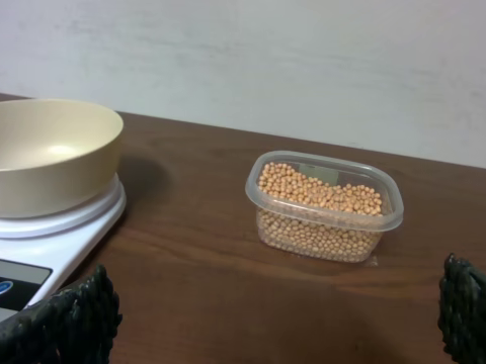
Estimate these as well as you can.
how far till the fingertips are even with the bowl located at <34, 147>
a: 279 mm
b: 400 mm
a
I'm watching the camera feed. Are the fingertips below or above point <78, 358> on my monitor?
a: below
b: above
b
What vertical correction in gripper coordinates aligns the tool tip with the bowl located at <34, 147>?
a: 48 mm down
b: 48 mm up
a
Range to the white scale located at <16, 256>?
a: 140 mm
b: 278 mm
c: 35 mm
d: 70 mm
b
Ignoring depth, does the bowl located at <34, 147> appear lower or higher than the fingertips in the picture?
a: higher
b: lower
a
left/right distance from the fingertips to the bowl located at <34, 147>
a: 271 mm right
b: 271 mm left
b
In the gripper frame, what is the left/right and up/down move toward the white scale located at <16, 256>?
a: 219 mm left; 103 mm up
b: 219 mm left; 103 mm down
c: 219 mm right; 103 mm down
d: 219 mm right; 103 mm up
b
